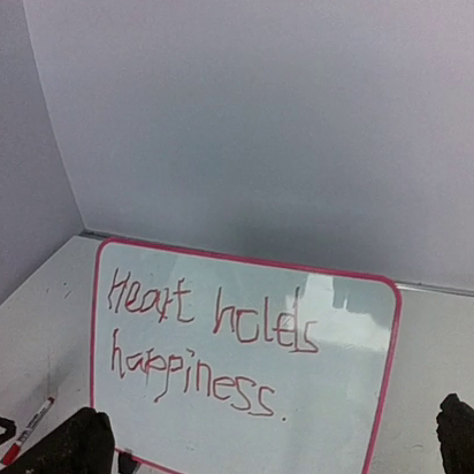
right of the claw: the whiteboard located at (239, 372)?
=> no
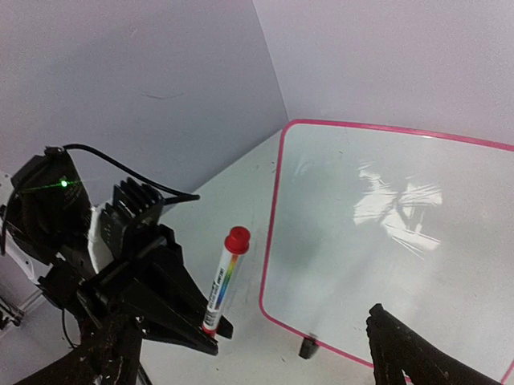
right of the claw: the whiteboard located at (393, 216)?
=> yes
